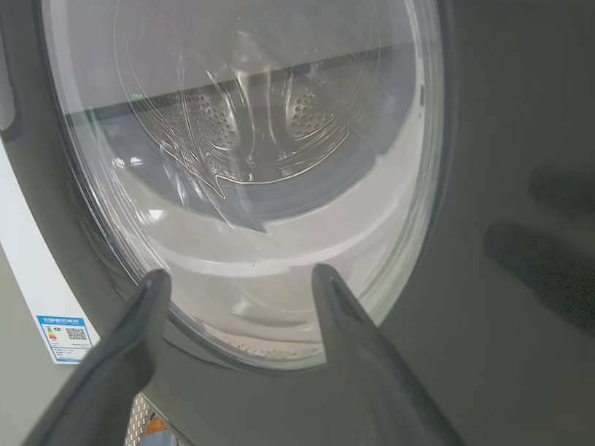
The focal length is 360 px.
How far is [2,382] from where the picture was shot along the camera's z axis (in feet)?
1.617

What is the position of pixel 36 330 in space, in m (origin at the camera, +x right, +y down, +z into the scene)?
(-0.450, 0.189, 0.570)

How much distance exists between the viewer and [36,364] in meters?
0.527

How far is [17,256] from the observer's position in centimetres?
39.9

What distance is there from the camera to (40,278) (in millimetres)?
420

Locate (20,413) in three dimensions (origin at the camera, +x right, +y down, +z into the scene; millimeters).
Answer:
(-396, 276, 465)

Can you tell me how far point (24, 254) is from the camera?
1.306 feet

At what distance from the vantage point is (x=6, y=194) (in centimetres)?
35.4

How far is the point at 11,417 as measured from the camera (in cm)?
45.7

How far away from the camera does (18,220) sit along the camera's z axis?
0.373 meters

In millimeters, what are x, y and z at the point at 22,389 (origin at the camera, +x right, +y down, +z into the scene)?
(-412, 254, 491)

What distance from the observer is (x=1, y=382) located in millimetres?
493
